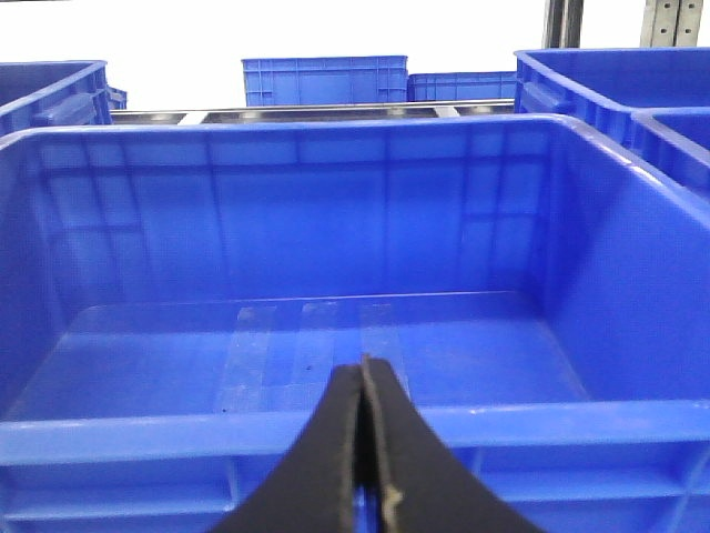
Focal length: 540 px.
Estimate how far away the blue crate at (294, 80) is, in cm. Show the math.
True size ~ 32.1 cm
Opposite edges: (246, 82), (407, 79)
Size in pixels = sqrt((407 - 246)**2 + (82 - 79)**2) = 161 px
Distance = focal length * true size / size in pixels = 540 * 32.1 / 161 = 107.7 cm
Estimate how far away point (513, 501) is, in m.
0.16
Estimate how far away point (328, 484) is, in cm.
7.2
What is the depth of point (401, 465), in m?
0.08
